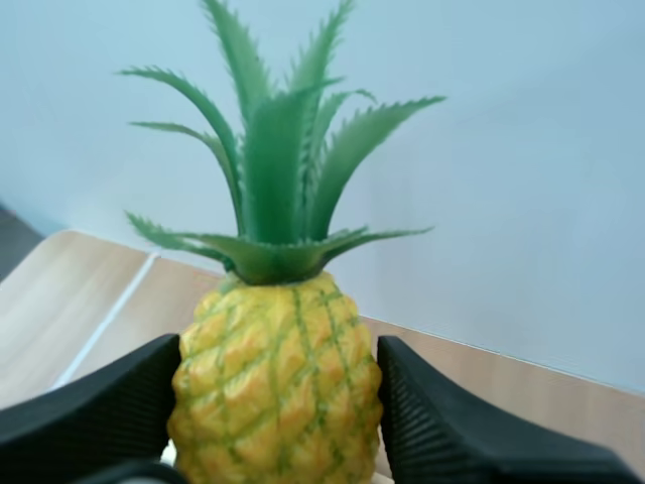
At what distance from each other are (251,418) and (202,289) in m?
0.453

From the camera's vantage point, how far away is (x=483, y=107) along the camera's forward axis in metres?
0.195

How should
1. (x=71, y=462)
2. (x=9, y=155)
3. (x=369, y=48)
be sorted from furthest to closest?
(x=9, y=155) → (x=369, y=48) → (x=71, y=462)

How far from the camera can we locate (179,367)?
101 mm

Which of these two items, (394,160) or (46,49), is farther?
(46,49)

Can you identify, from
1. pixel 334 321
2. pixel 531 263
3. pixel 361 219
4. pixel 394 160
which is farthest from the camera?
pixel 361 219

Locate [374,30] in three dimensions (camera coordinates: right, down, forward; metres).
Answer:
(0.023, -0.103, 0.185)

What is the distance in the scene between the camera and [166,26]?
230 millimetres

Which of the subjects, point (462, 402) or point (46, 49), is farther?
point (46, 49)

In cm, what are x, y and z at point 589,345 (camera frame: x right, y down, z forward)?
(22.6, 8.5, 33.1)

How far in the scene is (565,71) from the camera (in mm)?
167

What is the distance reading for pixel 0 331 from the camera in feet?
1.742

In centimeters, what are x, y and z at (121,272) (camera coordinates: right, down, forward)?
(-29.1, 3.8, 55.6)

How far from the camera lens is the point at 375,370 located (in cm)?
10.7

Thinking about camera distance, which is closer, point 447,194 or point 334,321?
point 334,321

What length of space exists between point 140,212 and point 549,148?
45.2 centimetres

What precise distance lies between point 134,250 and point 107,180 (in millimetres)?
156

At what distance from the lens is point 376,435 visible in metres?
0.105

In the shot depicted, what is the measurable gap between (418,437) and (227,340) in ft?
0.158

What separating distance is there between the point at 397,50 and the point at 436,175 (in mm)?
84

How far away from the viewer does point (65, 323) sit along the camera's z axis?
0.520 metres

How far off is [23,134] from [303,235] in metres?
0.488

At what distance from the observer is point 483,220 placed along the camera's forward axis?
26.2 centimetres
